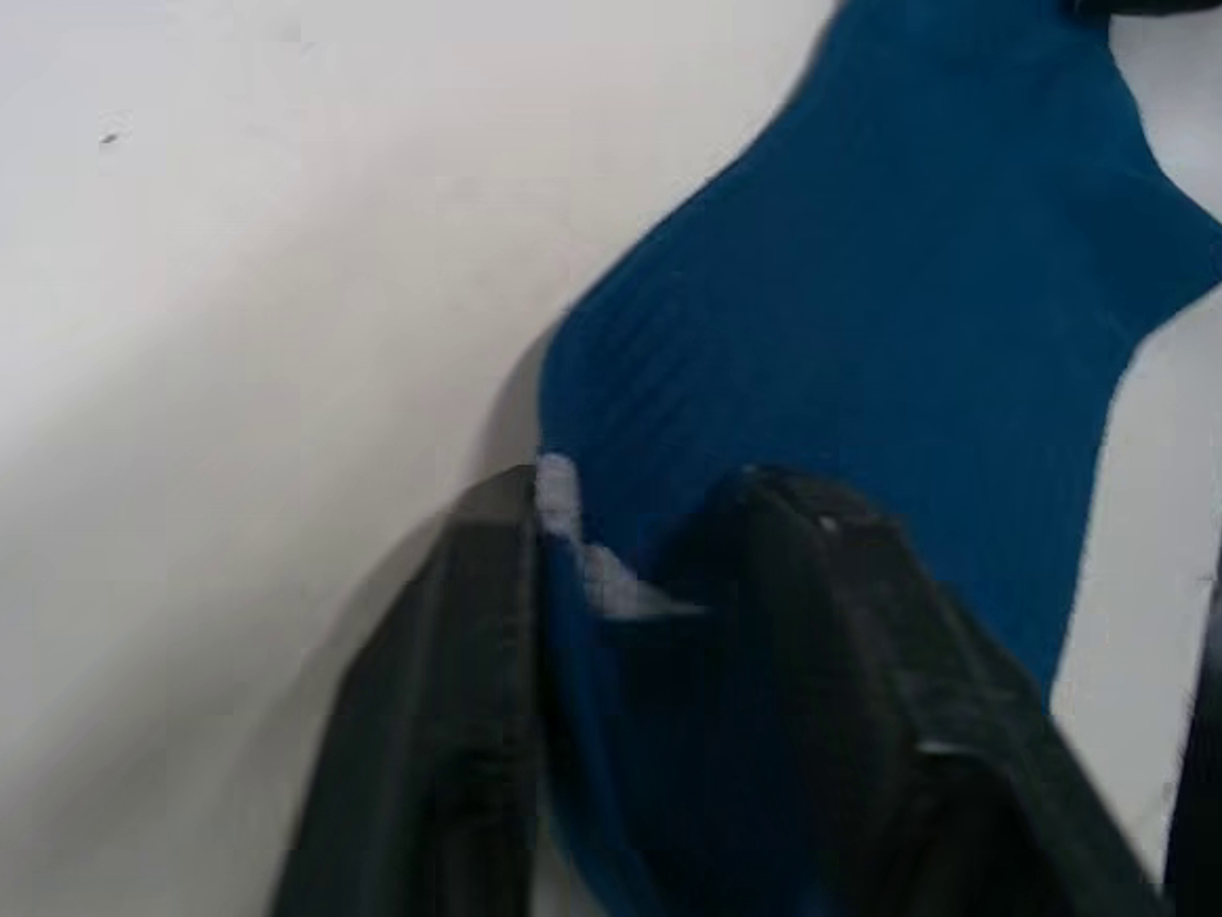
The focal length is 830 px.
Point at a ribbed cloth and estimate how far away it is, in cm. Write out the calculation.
Pixel: (903, 306)
Edge pixels: (626, 255), (1065, 618)
Apparent size = sqrt((1065 - 626)^2 + (618 - 255)^2) = 570 px
Real size: about 8.1 cm
Distance from the camera = focal length * real size / apparent size = 830 * 8.1 / 570 = 11.8 cm
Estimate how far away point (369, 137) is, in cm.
11.6
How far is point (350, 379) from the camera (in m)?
0.100
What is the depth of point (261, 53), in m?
0.117
